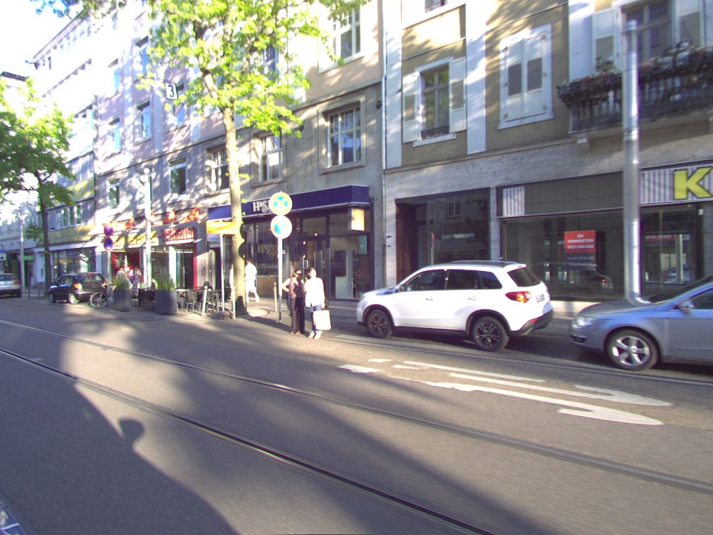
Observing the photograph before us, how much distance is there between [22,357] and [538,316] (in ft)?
30.3

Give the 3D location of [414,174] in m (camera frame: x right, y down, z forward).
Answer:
(1.85, -2.92, 14.52)

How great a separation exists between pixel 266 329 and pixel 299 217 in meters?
7.60

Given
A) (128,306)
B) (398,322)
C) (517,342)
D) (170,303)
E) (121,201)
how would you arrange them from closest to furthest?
(517,342) < (398,322) < (170,303) < (128,306) < (121,201)

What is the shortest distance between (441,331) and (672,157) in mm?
6773

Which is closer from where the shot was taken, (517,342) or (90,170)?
(517,342)

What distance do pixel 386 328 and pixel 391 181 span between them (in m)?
6.68

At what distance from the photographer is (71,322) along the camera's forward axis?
12969 mm

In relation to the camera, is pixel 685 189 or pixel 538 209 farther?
pixel 538 209

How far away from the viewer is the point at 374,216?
60.5 feet

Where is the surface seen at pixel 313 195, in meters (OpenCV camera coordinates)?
(-1.55, -2.52, 15.97)

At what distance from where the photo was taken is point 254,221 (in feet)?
64.7

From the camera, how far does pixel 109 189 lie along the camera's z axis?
2817cm

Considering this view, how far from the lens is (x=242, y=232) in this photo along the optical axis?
1419cm

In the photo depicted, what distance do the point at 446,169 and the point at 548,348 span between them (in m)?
7.06

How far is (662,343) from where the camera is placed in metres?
6.76

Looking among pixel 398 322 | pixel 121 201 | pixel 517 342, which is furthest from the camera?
pixel 121 201

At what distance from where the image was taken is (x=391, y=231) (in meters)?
15.1

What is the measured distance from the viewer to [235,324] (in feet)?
40.9

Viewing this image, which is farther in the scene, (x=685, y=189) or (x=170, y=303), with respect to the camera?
(x=170, y=303)

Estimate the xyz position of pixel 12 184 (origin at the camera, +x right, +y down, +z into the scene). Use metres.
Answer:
(-18.04, -4.23, 22.16)

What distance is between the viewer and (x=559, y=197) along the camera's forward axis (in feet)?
38.8

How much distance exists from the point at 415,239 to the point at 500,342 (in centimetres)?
756
